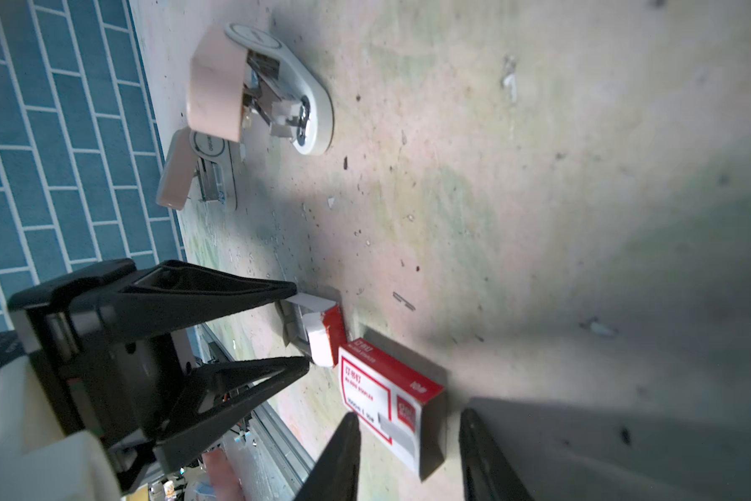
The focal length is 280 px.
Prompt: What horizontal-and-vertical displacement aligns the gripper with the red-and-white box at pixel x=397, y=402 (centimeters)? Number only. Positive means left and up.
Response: [0.2, 0.3]

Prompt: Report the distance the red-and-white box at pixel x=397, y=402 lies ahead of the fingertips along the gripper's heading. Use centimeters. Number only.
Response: 0.6

